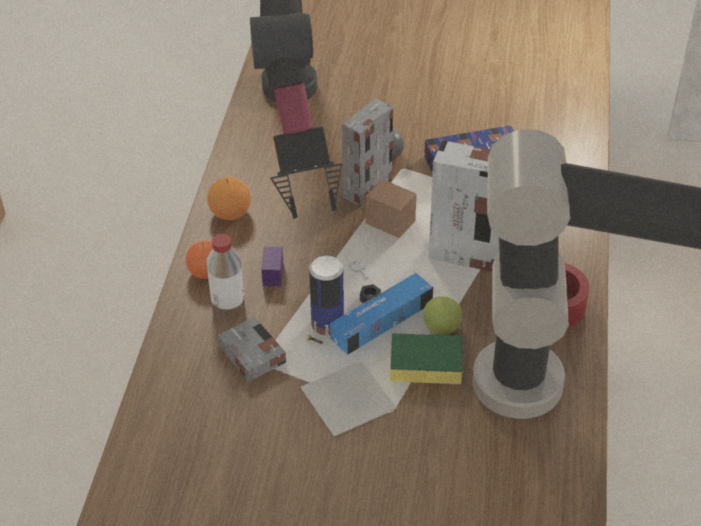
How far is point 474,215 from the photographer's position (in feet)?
6.677

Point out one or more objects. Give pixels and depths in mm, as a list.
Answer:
- can (326, 293): 1936 mm
- sponge (426, 359): 1927 mm

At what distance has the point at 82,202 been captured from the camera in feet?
11.781

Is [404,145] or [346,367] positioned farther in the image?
[404,145]

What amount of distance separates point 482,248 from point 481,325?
0.137 m

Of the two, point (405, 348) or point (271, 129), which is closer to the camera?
point (405, 348)

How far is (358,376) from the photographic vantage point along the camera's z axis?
1945mm

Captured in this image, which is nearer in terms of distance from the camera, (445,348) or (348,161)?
(445,348)

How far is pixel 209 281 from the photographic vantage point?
2013 millimetres

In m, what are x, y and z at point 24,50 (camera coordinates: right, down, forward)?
(-1.073, -0.698, 4.131)

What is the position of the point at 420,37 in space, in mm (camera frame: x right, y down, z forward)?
(146, -468, 2606)

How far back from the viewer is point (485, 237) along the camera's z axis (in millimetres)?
2060

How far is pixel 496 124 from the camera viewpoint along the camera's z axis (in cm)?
239.7

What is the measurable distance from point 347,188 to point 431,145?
0.185 m

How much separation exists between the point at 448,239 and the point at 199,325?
43.5 centimetres

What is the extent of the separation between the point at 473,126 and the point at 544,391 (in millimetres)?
686

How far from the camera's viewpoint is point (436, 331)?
1985mm

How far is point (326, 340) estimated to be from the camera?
6.568ft
